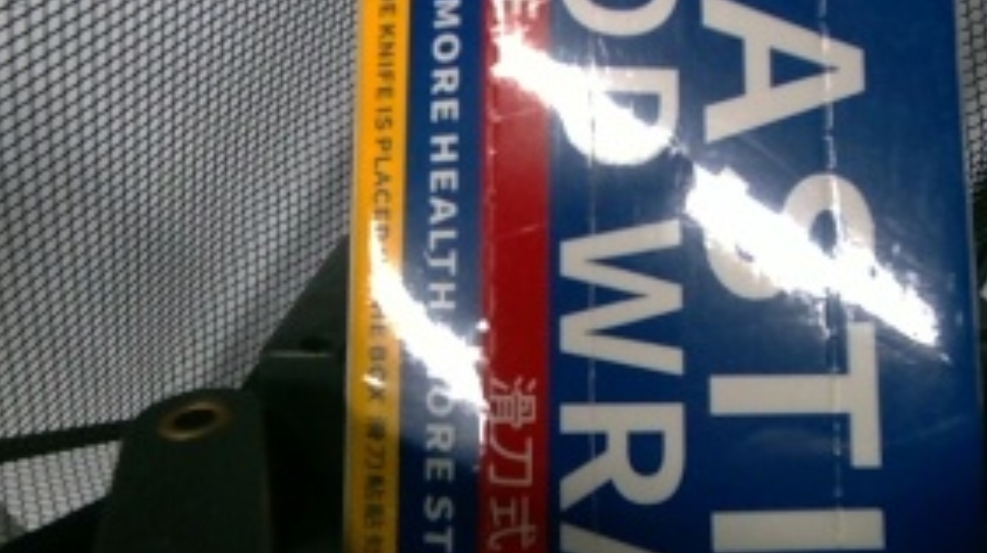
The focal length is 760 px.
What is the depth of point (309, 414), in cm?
7.2
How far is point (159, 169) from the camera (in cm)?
25.8
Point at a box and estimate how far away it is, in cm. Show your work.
Pixel: (663, 400)
Edges: (355, 217), (967, 217)
Span in pixels = 967 - 355 = 612 px
True span ≈ 4.7 cm
Depth = focal length * true span / span in pixels = 760 * 4.7 / 612 = 5.8 cm
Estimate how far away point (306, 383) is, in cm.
7.2
